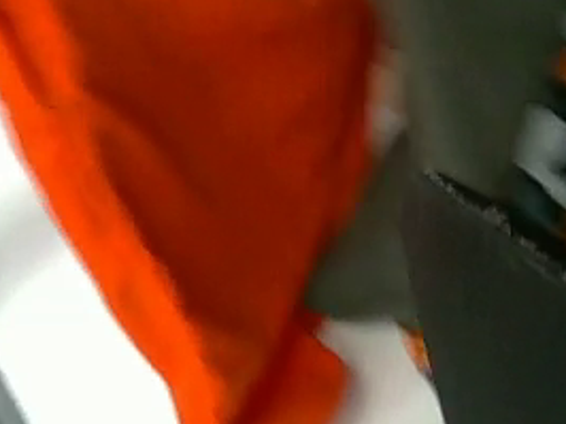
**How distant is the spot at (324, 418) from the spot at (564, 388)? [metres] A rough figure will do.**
~0.42 m

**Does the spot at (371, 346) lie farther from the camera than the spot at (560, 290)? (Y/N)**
Y

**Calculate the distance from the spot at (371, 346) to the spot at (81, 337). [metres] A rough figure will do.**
Just about 0.20 m.

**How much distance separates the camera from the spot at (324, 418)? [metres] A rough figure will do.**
Its depth is about 0.51 m.

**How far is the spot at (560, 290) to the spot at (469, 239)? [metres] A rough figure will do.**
About 0.03 m.

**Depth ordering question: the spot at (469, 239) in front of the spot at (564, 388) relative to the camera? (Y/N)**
N

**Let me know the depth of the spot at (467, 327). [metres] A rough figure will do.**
Roughly 0.13 m from the viewpoint.

